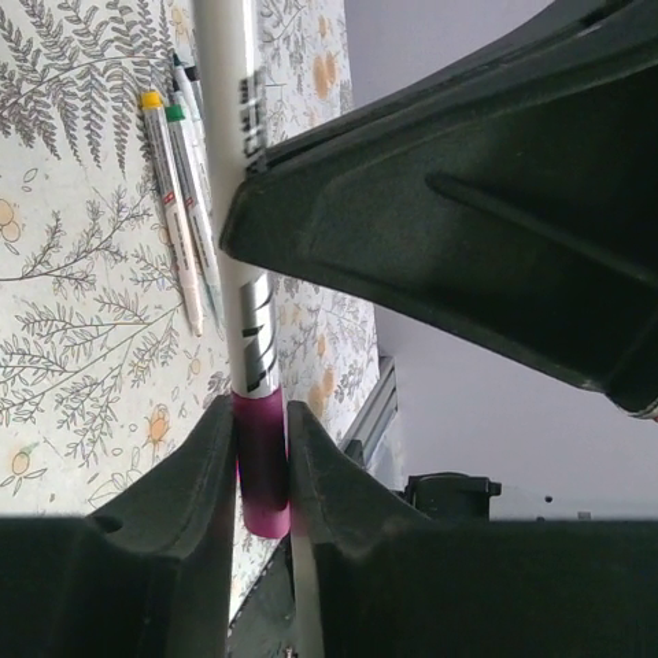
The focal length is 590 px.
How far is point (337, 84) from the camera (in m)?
0.606
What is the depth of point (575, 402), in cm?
73.2
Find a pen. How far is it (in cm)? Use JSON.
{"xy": [152, 102], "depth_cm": 29.3}
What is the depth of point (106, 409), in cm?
26.7
